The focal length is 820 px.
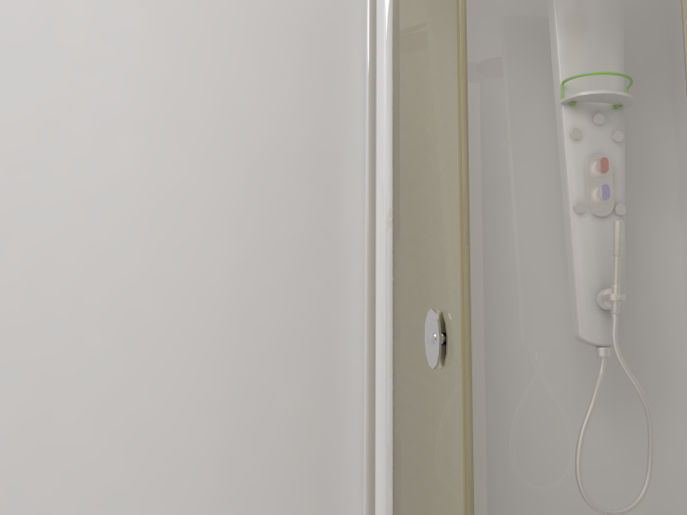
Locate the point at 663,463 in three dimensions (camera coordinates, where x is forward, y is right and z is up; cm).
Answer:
(208, 81, -52)

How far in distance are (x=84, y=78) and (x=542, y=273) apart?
1.23 metres

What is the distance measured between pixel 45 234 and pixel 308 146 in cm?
66

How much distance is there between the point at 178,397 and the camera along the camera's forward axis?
1925 mm

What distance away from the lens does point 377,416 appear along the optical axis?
1640 millimetres

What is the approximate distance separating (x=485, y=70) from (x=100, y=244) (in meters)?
1.07

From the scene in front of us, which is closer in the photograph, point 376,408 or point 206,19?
point 376,408

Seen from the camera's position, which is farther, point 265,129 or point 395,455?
point 265,129

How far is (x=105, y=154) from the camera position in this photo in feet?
6.46

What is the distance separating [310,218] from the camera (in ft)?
6.68

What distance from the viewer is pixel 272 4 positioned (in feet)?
6.87

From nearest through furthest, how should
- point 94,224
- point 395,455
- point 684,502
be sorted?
point 395,455 → point 94,224 → point 684,502

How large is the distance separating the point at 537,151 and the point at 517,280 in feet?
1.13

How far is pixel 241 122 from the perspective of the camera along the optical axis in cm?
204

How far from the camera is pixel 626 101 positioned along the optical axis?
1.95 m

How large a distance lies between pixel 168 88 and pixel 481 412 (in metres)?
1.10

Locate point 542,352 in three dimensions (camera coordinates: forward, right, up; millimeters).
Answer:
(2066, 500, -239)

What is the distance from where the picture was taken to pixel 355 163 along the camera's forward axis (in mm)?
2074

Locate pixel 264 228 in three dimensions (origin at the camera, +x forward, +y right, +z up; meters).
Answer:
(2.01, -0.19, 0.07)

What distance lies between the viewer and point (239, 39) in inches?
81.4

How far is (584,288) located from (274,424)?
79 centimetres

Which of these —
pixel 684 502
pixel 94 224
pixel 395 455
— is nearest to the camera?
pixel 395 455

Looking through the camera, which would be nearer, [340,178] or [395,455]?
[395,455]
